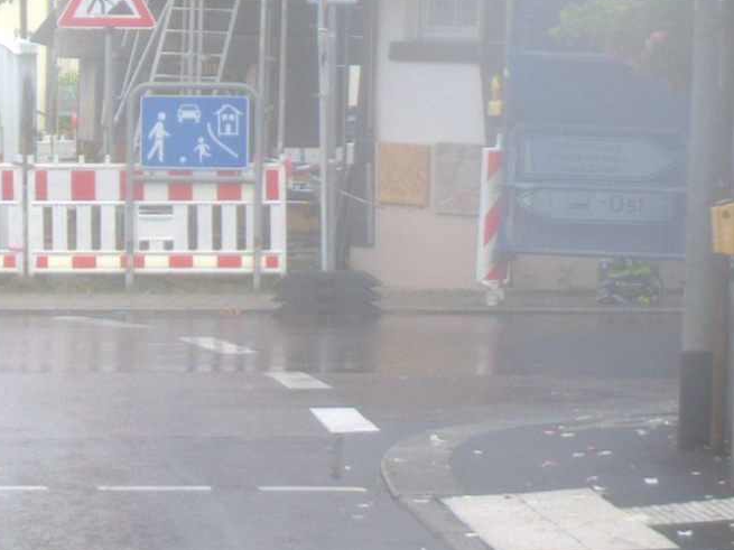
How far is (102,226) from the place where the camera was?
31.6m

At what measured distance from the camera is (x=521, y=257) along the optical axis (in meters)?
29.5

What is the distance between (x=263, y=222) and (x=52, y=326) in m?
5.60

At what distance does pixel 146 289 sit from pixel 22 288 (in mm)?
1050

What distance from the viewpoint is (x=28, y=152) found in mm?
32685

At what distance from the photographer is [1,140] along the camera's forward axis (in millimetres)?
32680

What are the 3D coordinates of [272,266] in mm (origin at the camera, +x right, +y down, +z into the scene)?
(-769, -73, 31560)

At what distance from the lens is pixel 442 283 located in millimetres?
32166

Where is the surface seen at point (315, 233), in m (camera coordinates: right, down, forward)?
(-0.47, -0.38, 35.01)

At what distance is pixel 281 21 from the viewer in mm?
36261

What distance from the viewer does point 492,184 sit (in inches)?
1243

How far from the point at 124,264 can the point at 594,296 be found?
3.91 meters

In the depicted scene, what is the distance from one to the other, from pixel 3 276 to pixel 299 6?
3318 mm

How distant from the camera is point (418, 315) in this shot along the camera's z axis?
29505mm

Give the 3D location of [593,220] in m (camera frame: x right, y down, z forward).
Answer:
(1.80, -0.44, 30.75)

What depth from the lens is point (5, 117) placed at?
3264 centimetres

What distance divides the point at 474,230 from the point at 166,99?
5.25m

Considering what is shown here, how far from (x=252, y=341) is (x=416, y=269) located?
260 inches
